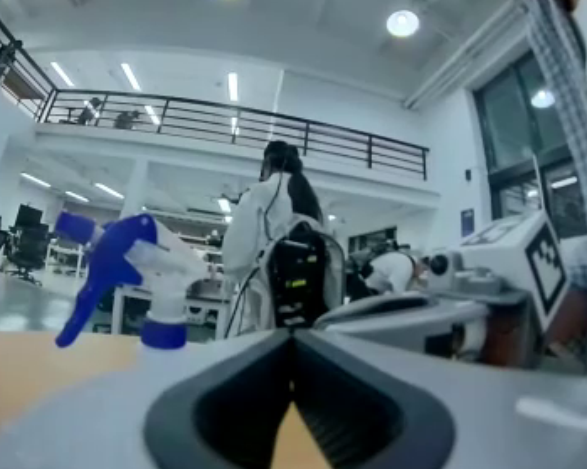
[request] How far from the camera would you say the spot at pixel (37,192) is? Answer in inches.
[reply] 160.3 inches
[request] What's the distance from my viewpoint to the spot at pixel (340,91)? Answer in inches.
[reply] 159.6 inches
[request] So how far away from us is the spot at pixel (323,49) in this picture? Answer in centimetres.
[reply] 379.6 centimetres
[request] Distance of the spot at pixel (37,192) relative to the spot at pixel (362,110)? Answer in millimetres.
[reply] 7098 millimetres
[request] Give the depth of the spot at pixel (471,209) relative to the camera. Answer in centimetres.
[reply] 319.3 centimetres
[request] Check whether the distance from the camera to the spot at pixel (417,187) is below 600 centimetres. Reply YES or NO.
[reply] YES
